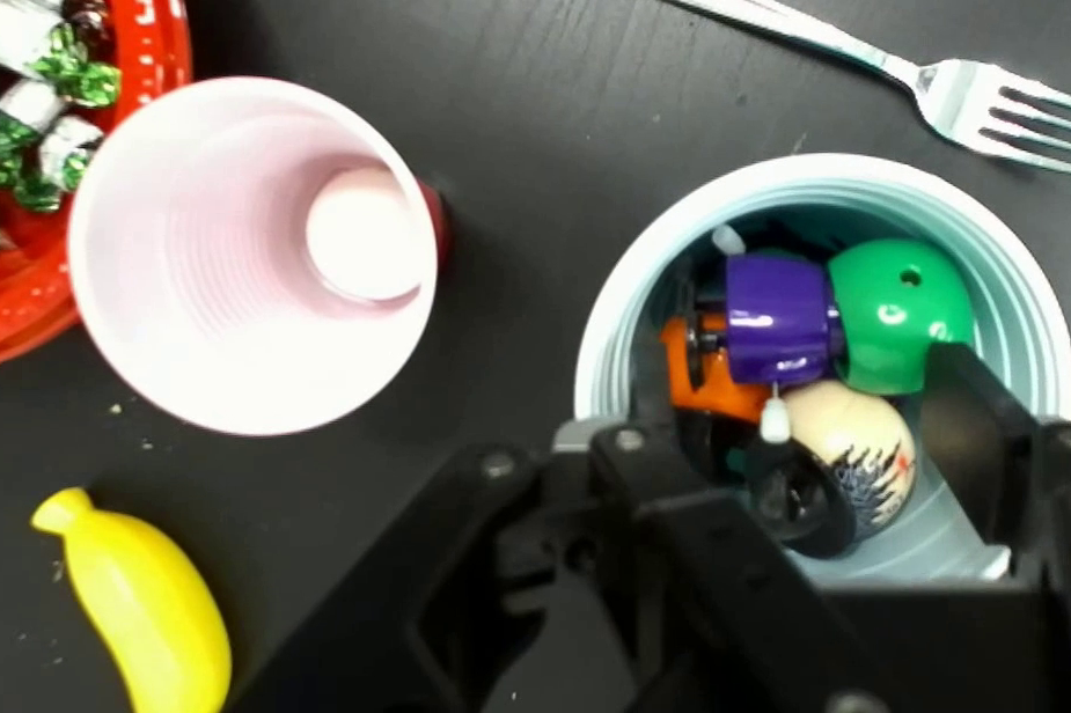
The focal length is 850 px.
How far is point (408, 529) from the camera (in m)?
0.104
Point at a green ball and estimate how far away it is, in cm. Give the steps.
Location: (899, 301)
Edge pixels: (893, 238), (914, 392)
Size in pixels = sqrt((914 - 893)^2 + (392 - 238)^2) = 155 px
Real size: about 3.2 cm
Depth = focal length * real size / size in pixels = 850 * 3.2 / 155 = 17.5 cm
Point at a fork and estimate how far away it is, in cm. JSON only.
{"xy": [783, 19], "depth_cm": 27.2}
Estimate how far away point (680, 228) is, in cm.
16.5
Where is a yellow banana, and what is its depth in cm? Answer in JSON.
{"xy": [152, 609], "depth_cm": 27.1}
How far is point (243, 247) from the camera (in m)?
0.237
